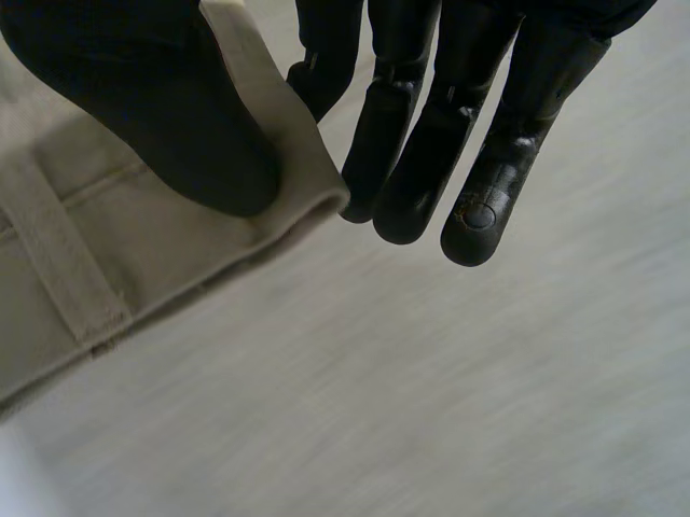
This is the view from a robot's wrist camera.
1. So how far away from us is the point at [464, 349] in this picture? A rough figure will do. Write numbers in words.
fifty-nine centimetres
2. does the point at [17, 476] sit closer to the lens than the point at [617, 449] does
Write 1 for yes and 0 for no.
1
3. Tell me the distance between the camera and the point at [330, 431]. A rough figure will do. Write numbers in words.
fifty-five centimetres
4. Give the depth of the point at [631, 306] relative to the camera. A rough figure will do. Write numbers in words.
sixty-three centimetres
